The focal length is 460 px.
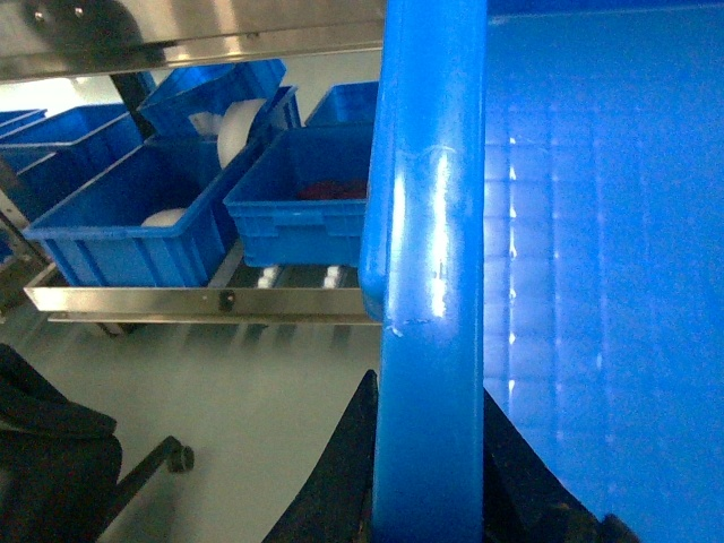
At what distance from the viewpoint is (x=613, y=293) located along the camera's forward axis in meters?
0.22

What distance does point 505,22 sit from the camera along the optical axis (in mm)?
264

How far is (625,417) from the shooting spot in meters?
0.20

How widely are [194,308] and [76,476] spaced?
362mm

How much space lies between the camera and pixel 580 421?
0.675 feet

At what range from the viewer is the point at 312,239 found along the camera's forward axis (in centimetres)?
96.0

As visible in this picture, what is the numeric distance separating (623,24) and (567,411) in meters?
0.22

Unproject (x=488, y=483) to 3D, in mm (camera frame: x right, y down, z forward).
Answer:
(19, 33, 74)

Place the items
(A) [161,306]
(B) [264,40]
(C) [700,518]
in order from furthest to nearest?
(A) [161,306]
(B) [264,40]
(C) [700,518]

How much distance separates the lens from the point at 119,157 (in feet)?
4.61

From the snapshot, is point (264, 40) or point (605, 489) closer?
point (605, 489)

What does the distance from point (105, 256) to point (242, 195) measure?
11.93 inches

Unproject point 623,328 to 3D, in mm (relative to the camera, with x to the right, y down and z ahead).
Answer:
(119, 22, 217)

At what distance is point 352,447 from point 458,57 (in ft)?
0.23

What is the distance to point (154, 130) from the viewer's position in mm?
1367

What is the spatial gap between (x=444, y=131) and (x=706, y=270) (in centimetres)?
20.9

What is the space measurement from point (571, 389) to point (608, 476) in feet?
0.13

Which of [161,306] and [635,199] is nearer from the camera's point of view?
[635,199]

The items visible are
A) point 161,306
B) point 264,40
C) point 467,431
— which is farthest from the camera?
point 161,306

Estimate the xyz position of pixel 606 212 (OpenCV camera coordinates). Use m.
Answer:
(0.118, -0.036, 0.231)

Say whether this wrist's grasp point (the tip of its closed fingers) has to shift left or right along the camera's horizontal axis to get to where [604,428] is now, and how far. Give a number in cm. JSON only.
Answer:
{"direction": "right", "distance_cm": 9.5}

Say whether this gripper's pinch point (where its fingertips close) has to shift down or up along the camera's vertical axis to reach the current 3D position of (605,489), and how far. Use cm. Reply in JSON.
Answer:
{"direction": "down", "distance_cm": 6.6}

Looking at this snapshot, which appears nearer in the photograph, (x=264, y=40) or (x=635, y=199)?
(x=635, y=199)

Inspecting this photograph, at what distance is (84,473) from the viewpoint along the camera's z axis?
0.75 meters

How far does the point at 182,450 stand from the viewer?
1.10 m

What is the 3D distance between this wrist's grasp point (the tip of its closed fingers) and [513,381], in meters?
0.13

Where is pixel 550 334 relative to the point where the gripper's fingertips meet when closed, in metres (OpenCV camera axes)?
(0.075, 0.002, 0.118)
